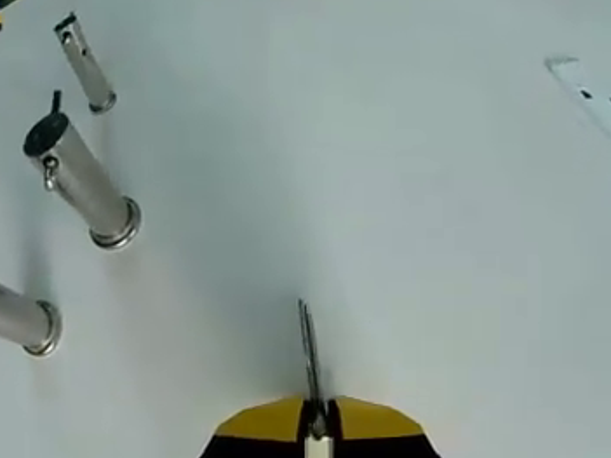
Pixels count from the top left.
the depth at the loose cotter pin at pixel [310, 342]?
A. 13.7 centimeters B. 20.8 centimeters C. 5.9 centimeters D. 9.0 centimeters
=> A. 13.7 centimeters
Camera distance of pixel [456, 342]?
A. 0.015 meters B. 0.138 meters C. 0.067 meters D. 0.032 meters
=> B. 0.138 meters
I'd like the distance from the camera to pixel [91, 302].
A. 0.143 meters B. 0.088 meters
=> A. 0.143 meters
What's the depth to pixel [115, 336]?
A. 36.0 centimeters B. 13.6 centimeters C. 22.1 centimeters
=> B. 13.6 centimeters
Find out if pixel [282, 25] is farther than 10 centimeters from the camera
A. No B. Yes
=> B. Yes
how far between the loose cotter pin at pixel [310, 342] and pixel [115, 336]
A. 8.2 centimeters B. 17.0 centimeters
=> A. 8.2 centimeters
